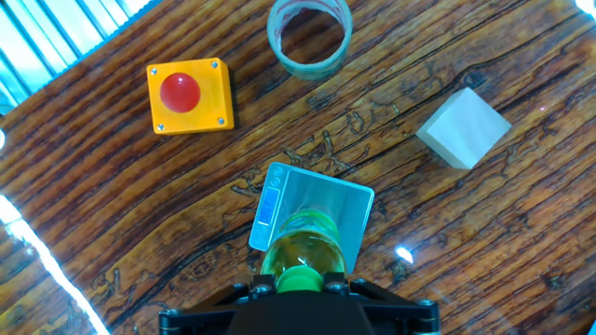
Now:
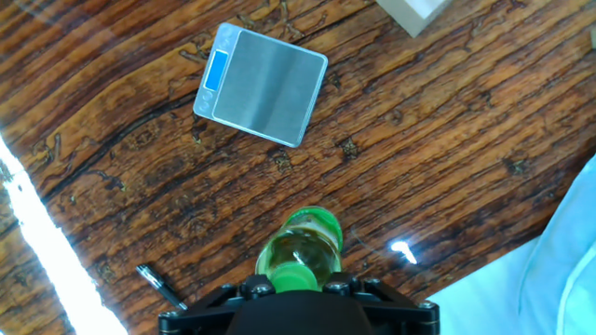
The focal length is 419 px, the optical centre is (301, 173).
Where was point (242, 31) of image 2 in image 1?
[291, 170]
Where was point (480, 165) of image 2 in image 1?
[520, 281]
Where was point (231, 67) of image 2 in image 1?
[283, 203]
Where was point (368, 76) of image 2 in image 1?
[412, 203]
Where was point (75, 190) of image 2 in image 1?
[138, 320]
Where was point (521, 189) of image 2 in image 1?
[559, 302]
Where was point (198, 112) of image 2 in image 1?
[254, 245]
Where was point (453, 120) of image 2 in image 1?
[494, 241]
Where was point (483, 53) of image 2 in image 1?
[519, 178]
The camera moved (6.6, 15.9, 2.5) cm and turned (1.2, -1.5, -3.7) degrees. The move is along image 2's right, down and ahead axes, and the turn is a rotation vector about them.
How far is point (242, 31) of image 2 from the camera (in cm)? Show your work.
In image 1: (291, 170)
Lens distortion: small
Without the rotation = (291, 170) rotated by (-1.2, 1.5, 3.7) degrees = (302, 178)
Shift in y = 178 - 31 = 147 px
Pixels from centre = 178 - 173 = 5 px
Depth = (focal length * move down - pixels from centre * move ahead) / shift = (419 * 15.9 - 5 * 2.5) / 147 = (6662.1 - 12.5) / 147 = 6649.6 / 147 = 45.2 cm
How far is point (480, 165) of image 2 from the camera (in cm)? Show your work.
In image 1: (520, 281)
Lens distortion: small
Without the rotation = (520, 281) rotated by (-1.2, 1.5, 3.7) degrees = (528, 307)
Shift in y = 307 - 165 = 142 px
Pixels from centre = 307 - 173 = 134 px
Depth = (focal length * move down - pixels from centre * move ahead) / shift = (419 * 15.9 - 134 * 2.5) / 142 = (6662.1 - 335) / 142 = 6327.1 / 142 = 44.6 cm
